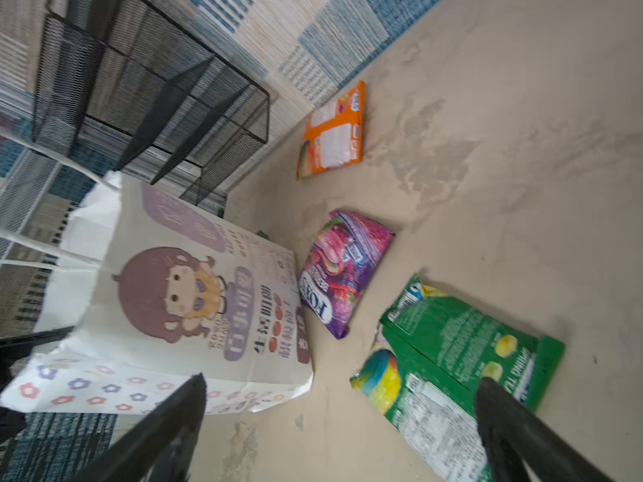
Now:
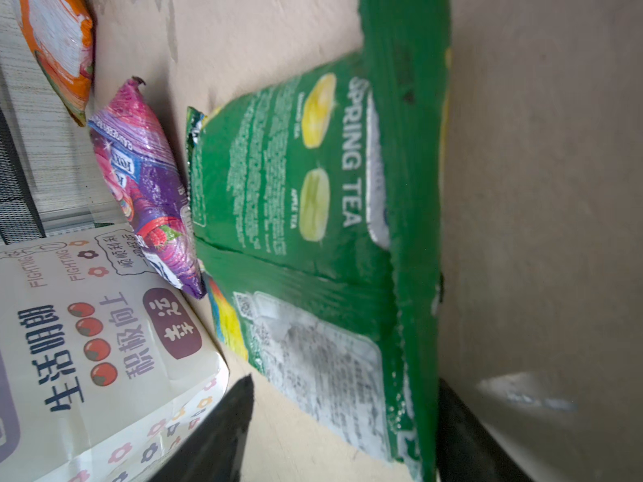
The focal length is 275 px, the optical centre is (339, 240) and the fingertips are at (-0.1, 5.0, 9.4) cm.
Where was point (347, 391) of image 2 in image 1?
[467, 451]
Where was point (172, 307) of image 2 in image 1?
[303, 326]
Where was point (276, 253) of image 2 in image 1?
[461, 378]
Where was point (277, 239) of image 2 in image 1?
[465, 373]
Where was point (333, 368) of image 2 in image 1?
[462, 437]
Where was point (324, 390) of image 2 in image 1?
[447, 445]
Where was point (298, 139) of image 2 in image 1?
[492, 347]
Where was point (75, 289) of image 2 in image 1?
[276, 285]
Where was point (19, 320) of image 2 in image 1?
[261, 290]
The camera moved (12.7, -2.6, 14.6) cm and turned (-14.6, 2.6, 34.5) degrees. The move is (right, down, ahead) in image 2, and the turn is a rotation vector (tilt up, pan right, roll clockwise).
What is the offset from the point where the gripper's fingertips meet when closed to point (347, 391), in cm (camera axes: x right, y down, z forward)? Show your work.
Same point in image 1: (467, 451)
Lens distortion: small, but non-square pixels can throw off triangulation
Depth by eye: about 8.2 cm
Right of the camera: about 0.2 cm
Down from the camera: about 4.2 cm
Offset = (right, down, depth) - fingertips = (0.2, 4.2, 8.2) - (-0.1, 5.0, 9.4) = (0.3, -0.8, -1.2) cm
Would closing now pinch that exact spot? maybe
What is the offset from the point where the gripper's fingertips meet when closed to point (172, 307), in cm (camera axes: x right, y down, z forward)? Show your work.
Same point in image 1: (303, 326)
Lens distortion: small
With the camera's turn undone = (303, 326) rotated by (14.6, -2.6, -34.5) degrees = (326, 266)
Disparity in x = 326 - 172 = 154 px
Pixels from centre = 326 - 339 = -13 px
Depth = (focal length * move right - pixels from centre * move ahead) / disparity = (275 * 12.7 - (-13) * 14.6) / 154 = (3492.5 - (-189.8)) / 154 = 3682.3 / 154 = 23.9 cm
Right of the camera: about -14.5 cm
Down from the camera: about 5.5 cm
Offset = (right, down, depth) - fingertips = (-14.5, 5.5, 23.9) - (-0.1, 5.0, 9.4) = (-14.4, 0.5, 14.5) cm
Would closing now pinch that exact spot? no
